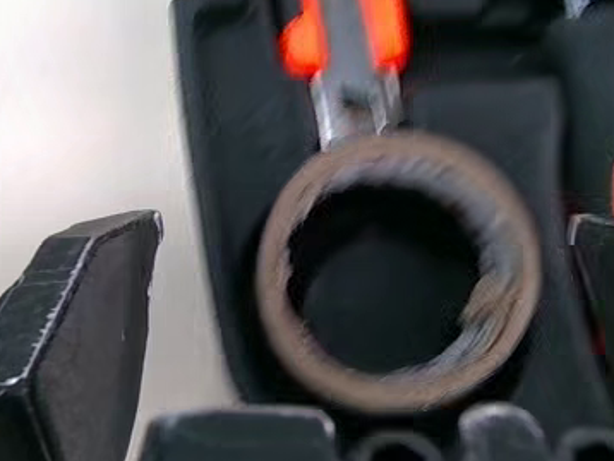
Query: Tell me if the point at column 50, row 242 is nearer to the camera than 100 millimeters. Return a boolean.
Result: true
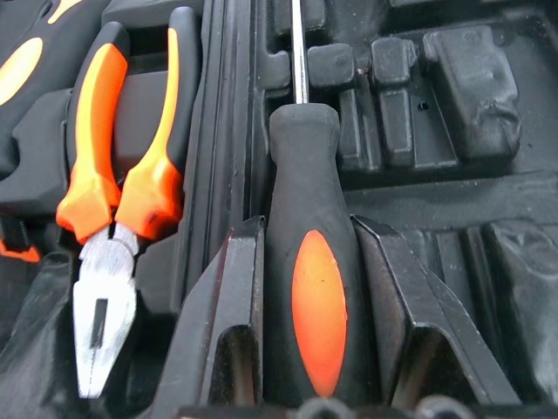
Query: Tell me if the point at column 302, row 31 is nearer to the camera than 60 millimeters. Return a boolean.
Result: false
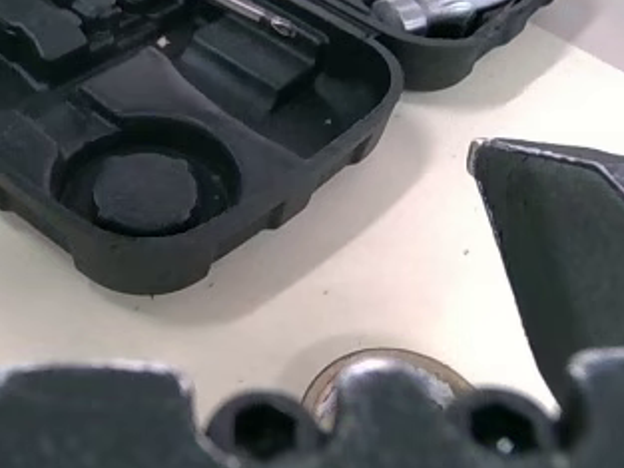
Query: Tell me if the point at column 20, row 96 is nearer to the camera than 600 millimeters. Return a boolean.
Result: true
